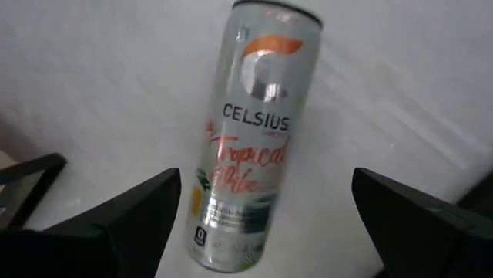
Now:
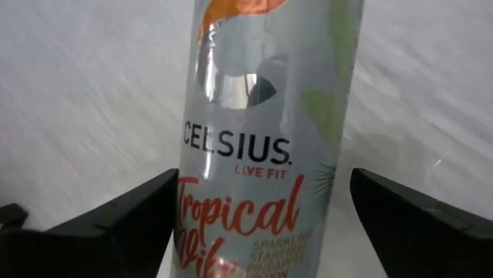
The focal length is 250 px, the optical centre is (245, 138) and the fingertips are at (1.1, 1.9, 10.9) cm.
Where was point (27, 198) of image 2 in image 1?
[65, 150]
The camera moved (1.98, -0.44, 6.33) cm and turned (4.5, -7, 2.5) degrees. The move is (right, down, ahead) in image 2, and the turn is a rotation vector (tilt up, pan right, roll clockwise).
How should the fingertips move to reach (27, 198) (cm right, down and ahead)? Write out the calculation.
Same point in image 1: (65, 150)
Lens distortion: small
With the camera's turn undone = (65, 150) rotated by (-4.5, 7, -2.5) degrees = (108, 175)
Disparity in x = 108 − 27 = 81 px
Pixels from centre = 108 − 245 = -137 px
Depth = (focal length × move right − pixels from centre × move ahead) / disparity = (250 × 1.98 − (-137) × 6.33) / 81 = (495 − (-867.21)) / 81 = 1362.21 / 81 = 16.8 cm
Right of the camera ≈ -14.9 cm
Down from the camera ≈ 4.1 cm
From the fingertips = (right, down, depth) − fingertips = (-14.9, 4.1, 16.8) − (1.1, 1.9, 10.9) = (-16.0, 2.2, 5.9) cm
Between the fingers? no
